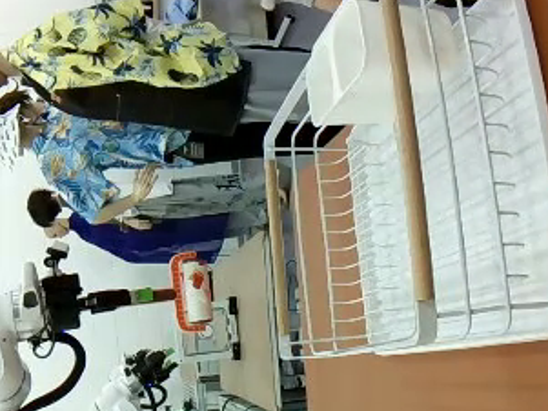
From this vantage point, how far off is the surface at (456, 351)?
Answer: 686 mm
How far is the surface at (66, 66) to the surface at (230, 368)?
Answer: 1410 mm
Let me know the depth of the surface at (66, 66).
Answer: 1732 mm
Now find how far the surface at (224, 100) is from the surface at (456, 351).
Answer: 1420 mm
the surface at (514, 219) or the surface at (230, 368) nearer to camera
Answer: the surface at (514, 219)
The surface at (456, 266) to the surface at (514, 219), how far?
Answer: 121 mm
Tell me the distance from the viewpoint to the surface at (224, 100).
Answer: 1979 mm
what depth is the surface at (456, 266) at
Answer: 679 mm
